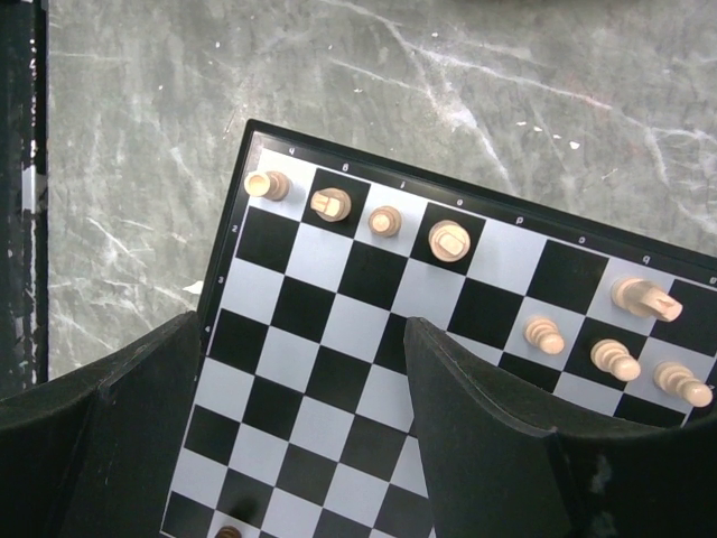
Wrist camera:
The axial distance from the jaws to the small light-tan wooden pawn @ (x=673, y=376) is 3 cm.
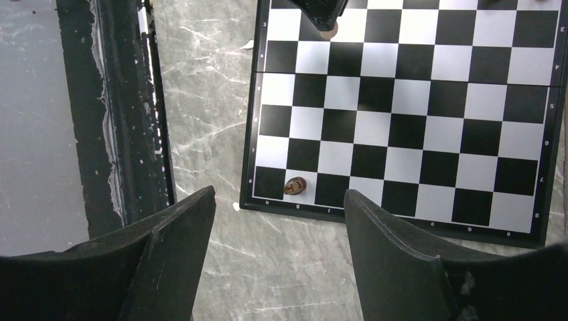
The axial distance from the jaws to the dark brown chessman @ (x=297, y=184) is 7 cm.
